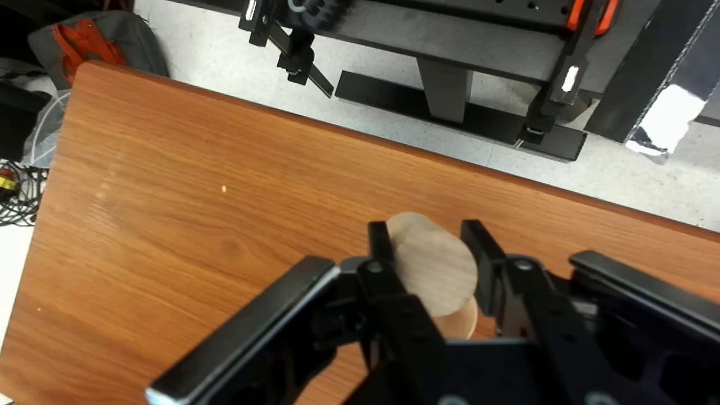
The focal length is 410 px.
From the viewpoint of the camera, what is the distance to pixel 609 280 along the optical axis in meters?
0.116

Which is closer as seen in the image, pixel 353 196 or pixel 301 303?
pixel 301 303

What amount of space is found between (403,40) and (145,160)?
0.839 ft

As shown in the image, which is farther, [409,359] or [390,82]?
[390,82]

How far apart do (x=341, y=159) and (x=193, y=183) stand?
13.4 cm

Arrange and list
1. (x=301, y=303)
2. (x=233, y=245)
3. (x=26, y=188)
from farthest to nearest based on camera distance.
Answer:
1. (x=26, y=188)
2. (x=233, y=245)
3. (x=301, y=303)

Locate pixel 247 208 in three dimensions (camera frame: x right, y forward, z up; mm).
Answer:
(-94, 346, -5)

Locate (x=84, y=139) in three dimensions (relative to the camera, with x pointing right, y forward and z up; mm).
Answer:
(-256, 385, 60)

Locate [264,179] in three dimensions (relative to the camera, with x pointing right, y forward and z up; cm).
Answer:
(-7.9, 34.4, 2.0)

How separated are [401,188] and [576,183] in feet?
2.974

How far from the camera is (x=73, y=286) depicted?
1.251 ft

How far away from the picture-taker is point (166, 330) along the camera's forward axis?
357 millimetres

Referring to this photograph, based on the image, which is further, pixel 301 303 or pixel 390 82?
pixel 390 82

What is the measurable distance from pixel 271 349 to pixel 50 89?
1561 mm

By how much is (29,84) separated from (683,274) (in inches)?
64.31

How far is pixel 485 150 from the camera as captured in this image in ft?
3.556

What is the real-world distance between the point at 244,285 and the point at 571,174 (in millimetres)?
969

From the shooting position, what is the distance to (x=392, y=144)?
0.327 metres

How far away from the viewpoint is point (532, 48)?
1.147ft

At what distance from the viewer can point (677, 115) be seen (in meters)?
0.310

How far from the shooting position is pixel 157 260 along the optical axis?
0.362 meters

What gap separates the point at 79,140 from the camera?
38.6 cm

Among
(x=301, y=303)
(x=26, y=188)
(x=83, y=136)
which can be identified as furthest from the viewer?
(x=26, y=188)
